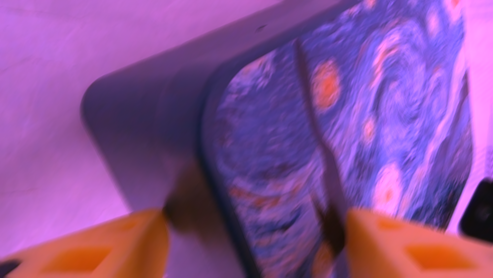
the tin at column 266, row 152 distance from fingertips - 3.4 centimetres
